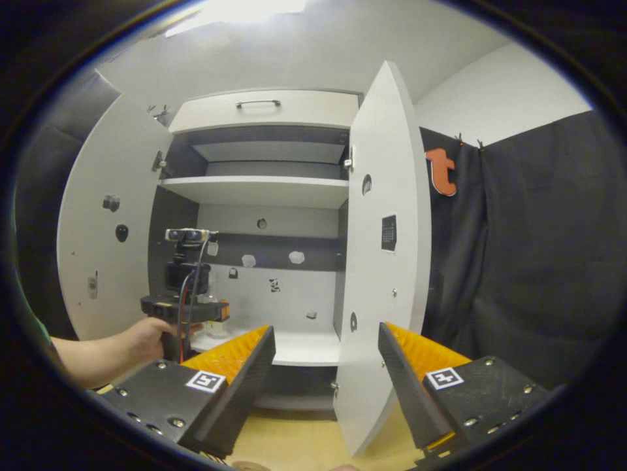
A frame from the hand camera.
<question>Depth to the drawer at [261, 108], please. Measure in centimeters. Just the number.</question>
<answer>41.4</answer>
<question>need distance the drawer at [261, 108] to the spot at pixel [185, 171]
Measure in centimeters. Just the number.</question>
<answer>30.4</answer>
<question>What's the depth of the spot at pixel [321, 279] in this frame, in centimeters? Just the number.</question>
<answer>68.2</answer>
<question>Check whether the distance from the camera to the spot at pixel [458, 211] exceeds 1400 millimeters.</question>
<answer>no</answer>
